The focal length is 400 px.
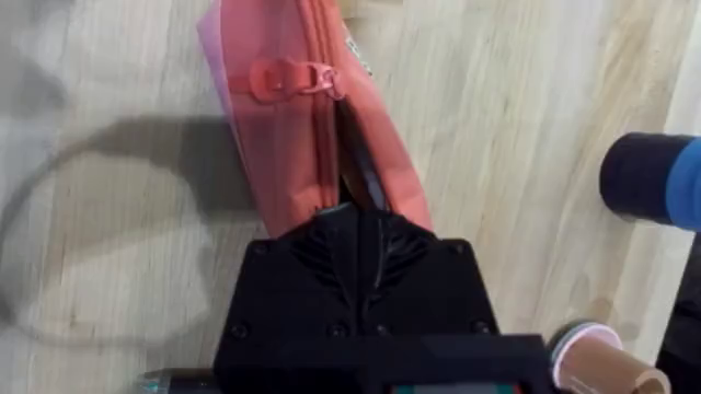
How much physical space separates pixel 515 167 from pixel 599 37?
0.417 ft

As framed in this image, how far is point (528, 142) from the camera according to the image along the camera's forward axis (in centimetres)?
31.9

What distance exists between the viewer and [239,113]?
205 millimetres

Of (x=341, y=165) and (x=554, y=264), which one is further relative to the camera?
(x=554, y=264)

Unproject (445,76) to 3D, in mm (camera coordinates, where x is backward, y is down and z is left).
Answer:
(-287, -83, -64)

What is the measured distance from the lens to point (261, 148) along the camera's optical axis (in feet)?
0.652

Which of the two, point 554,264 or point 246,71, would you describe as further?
point 554,264

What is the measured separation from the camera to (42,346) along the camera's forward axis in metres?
0.236

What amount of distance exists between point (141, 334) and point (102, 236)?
0.067m

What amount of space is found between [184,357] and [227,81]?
181 mm

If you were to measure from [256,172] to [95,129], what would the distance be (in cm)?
10.3

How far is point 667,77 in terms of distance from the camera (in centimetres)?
35.4

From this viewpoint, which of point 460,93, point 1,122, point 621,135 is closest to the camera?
point 1,122

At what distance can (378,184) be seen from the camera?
0.195m

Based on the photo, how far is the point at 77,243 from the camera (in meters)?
0.232

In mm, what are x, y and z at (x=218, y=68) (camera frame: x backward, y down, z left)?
(-228, -70, 78)

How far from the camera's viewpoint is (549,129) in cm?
32.3

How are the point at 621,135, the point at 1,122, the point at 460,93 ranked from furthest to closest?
the point at 621,135 > the point at 460,93 > the point at 1,122

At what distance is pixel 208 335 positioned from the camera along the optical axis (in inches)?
10.45

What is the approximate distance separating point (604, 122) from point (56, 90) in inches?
15.48

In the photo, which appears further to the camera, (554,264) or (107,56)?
(554,264)

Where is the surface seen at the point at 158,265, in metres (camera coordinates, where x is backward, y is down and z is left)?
(-0.248, 0.046, 0.122)

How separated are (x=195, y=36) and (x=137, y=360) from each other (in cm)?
20.4
